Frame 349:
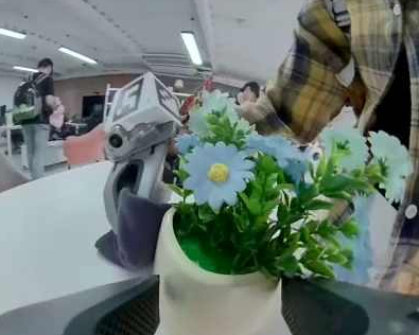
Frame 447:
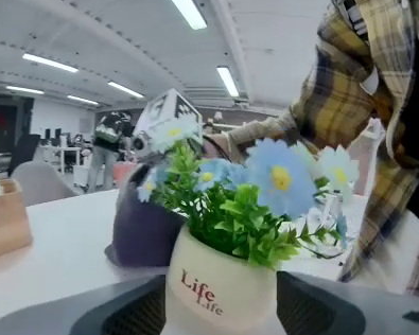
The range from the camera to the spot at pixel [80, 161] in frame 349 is 215 cm.
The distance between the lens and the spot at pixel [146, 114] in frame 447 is 25 cm.
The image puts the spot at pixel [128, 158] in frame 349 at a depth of 19 cm.
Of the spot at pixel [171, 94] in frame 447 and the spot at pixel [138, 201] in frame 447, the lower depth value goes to the spot at pixel [138, 201] in frame 447.
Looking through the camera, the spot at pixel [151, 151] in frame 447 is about 22 cm away.
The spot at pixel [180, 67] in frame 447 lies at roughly 351 cm from the camera.
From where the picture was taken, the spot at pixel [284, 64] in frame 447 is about 261 cm away.
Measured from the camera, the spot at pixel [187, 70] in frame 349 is 418 cm away.
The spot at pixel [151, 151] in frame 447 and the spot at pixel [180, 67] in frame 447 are 405 cm apart.
